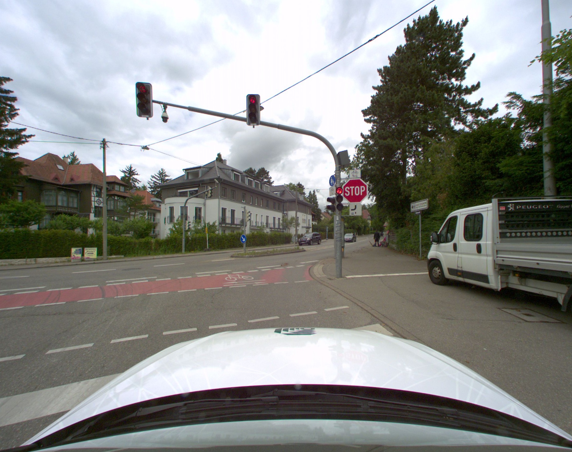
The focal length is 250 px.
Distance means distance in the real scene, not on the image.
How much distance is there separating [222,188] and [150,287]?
3112cm

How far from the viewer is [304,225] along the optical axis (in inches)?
2549

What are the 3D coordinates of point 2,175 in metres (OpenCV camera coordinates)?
(-33.41, -5.83, 30.21)

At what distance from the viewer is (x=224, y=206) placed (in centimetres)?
3718

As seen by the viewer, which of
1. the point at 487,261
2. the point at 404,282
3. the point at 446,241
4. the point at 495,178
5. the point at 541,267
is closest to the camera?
the point at 541,267

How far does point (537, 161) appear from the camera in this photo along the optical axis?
290 inches

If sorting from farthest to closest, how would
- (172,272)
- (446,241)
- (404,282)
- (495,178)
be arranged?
(172,272) → (495,178) → (404,282) → (446,241)

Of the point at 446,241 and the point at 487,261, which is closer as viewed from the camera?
the point at 487,261

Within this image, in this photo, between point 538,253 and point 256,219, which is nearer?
point 538,253

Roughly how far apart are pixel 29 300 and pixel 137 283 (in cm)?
241

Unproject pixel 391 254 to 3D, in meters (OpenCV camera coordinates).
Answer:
(6.84, 1.86, 15.91)

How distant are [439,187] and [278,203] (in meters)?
40.7

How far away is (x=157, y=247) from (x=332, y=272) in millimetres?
20726

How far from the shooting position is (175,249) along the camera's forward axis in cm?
2551

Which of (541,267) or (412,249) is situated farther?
(412,249)

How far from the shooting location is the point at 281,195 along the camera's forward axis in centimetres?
6274

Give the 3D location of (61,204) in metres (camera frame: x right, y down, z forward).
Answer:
(-35.80, -3.36, 40.45)

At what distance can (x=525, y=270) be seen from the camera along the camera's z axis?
4.34 m

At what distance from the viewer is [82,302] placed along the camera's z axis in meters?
5.90

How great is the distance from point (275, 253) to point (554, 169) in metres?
14.9

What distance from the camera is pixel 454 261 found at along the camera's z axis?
6.38 metres

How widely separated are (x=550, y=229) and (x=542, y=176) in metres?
3.11

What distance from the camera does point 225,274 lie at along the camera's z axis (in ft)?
31.5
